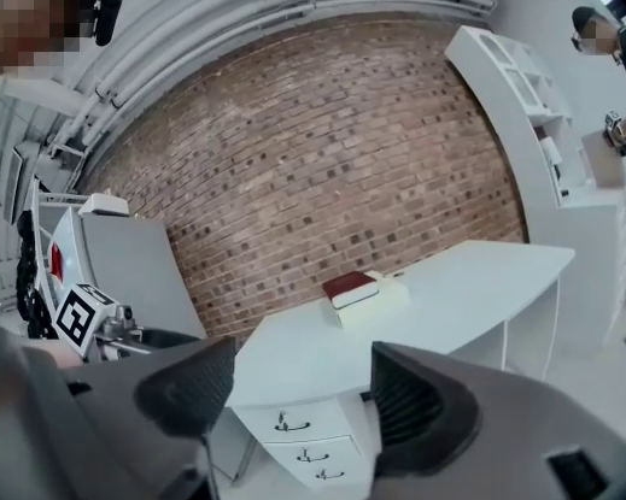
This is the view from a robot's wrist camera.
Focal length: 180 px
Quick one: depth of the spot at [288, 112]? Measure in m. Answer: 0.844 meters
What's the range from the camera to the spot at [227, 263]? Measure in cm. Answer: 94.0 centimeters
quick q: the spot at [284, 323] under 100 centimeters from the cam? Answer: yes
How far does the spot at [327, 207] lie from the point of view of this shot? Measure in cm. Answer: 88.1 centimeters
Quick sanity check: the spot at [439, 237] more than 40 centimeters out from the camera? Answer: yes
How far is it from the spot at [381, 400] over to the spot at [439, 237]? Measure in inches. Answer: 40.2 inches
